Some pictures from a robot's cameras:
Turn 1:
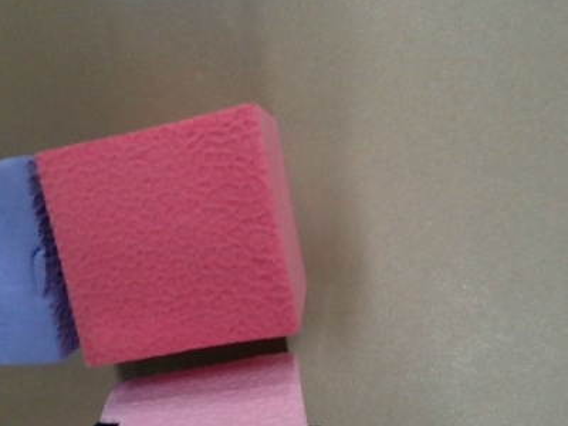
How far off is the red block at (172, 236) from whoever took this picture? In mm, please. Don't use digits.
One hundred thirty-eight millimetres
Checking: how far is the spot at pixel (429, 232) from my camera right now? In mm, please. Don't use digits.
One hundred ninety-one millimetres
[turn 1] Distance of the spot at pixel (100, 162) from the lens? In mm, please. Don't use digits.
One hundred thirty-nine millimetres
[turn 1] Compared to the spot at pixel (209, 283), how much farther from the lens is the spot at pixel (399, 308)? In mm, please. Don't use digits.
Fifty-six millimetres
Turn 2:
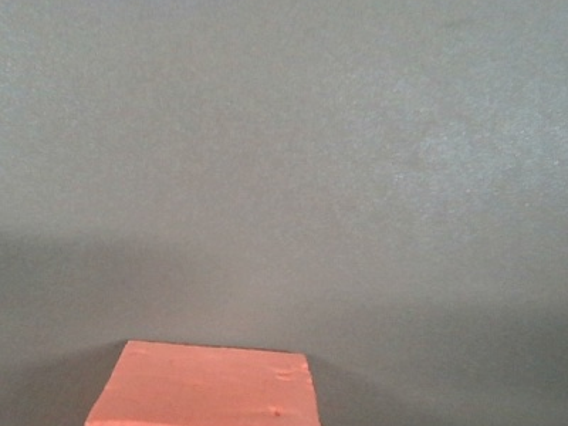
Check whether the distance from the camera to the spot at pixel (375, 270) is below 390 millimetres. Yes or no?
Yes
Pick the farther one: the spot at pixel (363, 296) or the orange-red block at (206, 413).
The spot at pixel (363, 296)
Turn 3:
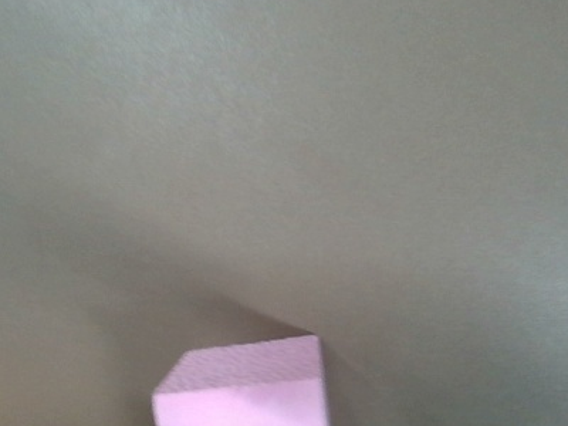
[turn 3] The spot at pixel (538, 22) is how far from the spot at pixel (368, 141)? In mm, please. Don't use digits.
Eighty millimetres
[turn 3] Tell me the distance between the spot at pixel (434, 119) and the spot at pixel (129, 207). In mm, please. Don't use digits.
One hundred thirty-five millimetres
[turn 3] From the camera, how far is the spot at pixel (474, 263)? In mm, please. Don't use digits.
Two hundred thirty-eight millimetres
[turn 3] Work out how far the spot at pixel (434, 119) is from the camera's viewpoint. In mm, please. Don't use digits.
Two hundred thirty-five millimetres
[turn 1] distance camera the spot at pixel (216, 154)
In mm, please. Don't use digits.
One hundred thirty-six millimetres
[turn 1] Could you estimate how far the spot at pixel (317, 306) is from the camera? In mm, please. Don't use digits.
One hundred ninety-six millimetres
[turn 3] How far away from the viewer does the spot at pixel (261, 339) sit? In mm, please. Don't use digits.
Two hundred forty-three millimetres
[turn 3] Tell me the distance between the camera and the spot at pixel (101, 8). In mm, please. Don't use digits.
Two hundred thirty-six millimetres
